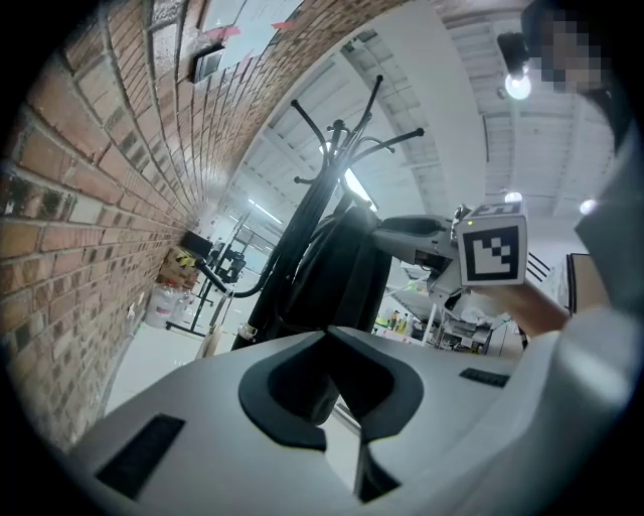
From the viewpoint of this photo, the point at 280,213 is 12.3 ft away.
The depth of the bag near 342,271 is 0.7 ft.
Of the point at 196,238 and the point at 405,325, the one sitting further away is the point at 196,238.
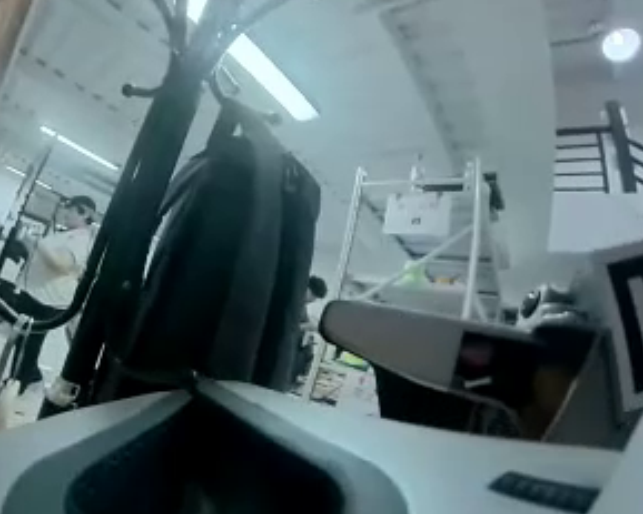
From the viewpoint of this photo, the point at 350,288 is 5.5 ft away.
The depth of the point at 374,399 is 4.6 ft.
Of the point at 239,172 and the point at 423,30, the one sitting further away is the point at 423,30.
